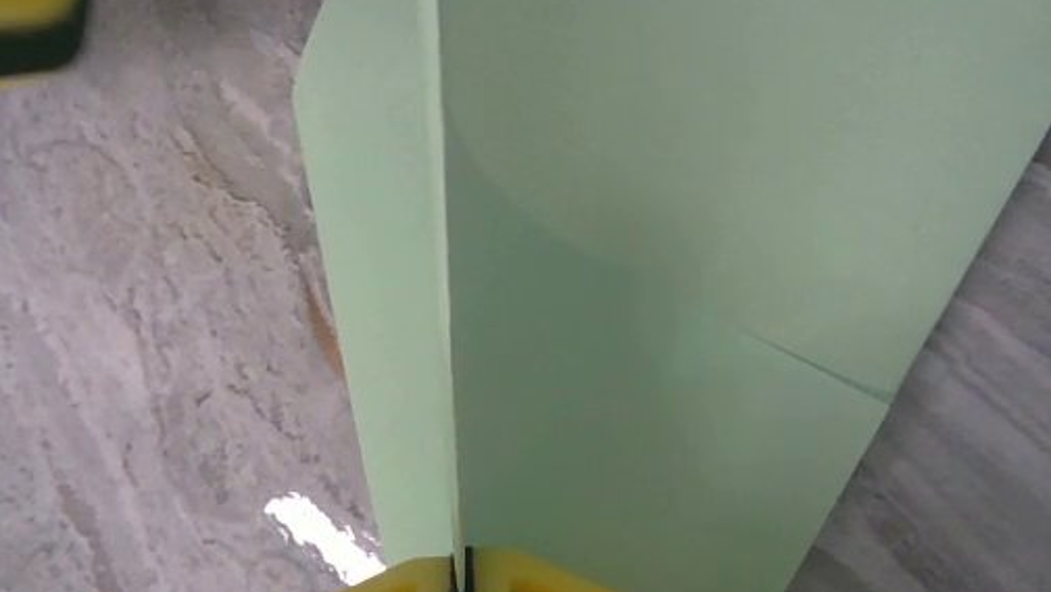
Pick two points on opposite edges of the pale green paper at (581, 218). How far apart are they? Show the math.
Physical size ≈ 8.7 cm
Opposite edges: (318, 218), (995, 218)
Apparent size = 995 - 318 = 677 px
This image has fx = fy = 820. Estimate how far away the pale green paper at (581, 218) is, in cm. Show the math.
Depth = focal length · physical size / apparent size = 820 · 8.7 / 677 = 10.5 cm
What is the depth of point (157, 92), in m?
0.140
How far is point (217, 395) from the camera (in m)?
0.128
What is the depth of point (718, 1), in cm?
9.9
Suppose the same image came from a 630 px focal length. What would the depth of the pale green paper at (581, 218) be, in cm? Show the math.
Depth = focal length · physical size / apparent size = 630 · 8.7 / 677 = 8.1 cm
